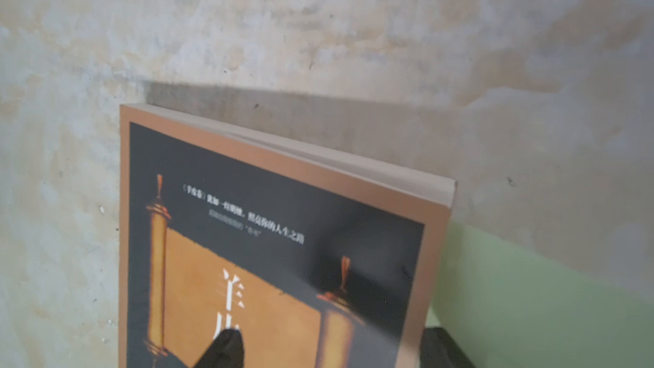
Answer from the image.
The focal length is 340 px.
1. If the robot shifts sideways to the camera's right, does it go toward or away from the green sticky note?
toward
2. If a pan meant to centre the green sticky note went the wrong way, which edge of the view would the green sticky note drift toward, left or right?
right
